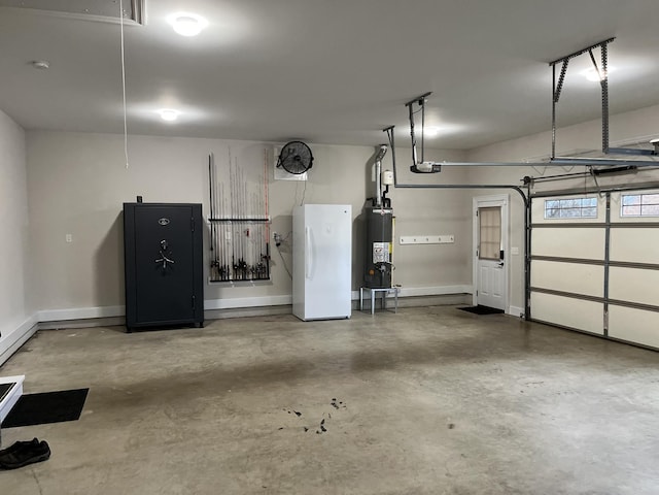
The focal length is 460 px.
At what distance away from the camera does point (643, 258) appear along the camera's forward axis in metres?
5.46

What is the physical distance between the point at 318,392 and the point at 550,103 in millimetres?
4061

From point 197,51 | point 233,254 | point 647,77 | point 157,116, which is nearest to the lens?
point 197,51

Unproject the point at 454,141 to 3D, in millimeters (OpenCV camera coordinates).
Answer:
(2079, -1754, 7621)

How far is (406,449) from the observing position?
304cm

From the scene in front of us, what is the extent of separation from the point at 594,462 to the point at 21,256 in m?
6.65

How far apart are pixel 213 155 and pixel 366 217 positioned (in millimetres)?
2647

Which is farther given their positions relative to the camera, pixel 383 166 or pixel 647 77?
pixel 383 166

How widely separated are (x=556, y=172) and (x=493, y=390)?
3836 millimetres

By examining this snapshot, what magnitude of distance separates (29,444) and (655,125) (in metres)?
6.67

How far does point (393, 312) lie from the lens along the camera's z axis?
772 centimetres

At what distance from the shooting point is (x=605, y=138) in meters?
3.97

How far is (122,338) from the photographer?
6043 millimetres

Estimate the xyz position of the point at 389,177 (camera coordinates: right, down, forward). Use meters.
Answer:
(1.00, -1.15, 7.61)

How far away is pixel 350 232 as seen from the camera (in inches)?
279

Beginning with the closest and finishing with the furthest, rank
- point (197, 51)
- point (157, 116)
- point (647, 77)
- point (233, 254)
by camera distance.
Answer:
point (197, 51), point (647, 77), point (157, 116), point (233, 254)

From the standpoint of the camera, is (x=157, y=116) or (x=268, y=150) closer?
(x=157, y=116)

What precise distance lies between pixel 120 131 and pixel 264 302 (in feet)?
10.9

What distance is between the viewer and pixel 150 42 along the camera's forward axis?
337cm

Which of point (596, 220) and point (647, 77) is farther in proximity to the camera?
point (596, 220)

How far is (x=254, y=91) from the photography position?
467cm

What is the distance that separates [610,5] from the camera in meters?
2.86

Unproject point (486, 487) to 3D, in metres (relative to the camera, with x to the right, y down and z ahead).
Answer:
(0.89, 1.36, 2.60)
